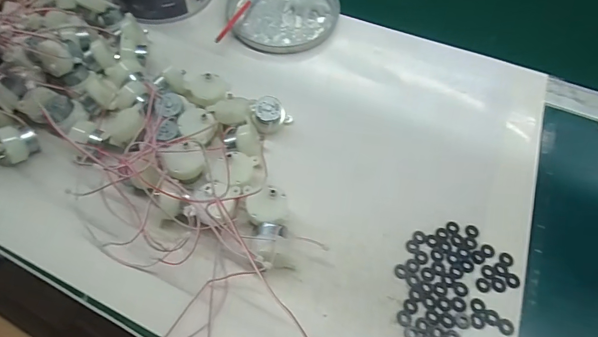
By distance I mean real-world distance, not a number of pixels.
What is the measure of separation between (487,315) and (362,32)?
308mm

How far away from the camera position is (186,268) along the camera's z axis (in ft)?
0.915

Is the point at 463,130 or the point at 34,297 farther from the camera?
the point at 34,297

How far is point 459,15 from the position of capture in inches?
36.93

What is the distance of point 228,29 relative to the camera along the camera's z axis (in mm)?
395

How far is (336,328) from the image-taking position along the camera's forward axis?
0.265m

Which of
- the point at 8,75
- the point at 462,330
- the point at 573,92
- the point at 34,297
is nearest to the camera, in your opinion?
the point at 462,330

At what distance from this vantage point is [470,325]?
272mm

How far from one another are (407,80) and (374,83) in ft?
0.119

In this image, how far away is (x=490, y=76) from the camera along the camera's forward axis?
1.303 ft

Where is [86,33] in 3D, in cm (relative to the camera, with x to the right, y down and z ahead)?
(-21.8, -13.8, 36.2)

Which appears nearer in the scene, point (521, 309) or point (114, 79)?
point (521, 309)

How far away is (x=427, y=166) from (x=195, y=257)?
0.218 metres

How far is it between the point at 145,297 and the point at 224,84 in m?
0.280

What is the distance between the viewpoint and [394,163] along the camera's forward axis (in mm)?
346

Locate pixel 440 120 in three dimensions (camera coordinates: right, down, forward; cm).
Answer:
(14.0, -4.8, 37.6)

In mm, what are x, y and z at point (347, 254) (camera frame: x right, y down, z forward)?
(38, 68, 298)

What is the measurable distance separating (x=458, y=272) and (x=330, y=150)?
145mm

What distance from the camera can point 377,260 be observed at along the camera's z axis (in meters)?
0.296

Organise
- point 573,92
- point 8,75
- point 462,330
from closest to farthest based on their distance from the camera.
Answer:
point 462,330 < point 8,75 < point 573,92

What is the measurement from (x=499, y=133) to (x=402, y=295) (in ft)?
0.630

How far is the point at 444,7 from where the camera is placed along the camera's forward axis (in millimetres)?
950

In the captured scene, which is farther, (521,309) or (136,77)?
(136,77)
